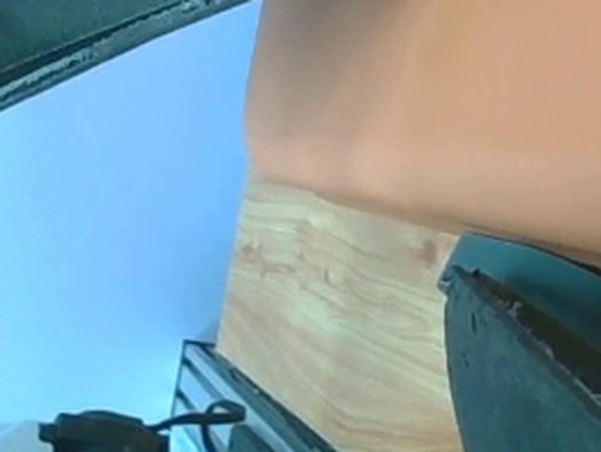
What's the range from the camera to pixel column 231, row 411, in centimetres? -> Close to 64.9 centimetres.
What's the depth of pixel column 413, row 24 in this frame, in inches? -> Roughly 6.1 inches.
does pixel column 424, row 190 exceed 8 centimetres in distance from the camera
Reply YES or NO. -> YES
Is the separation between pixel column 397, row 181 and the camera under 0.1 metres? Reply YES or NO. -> NO
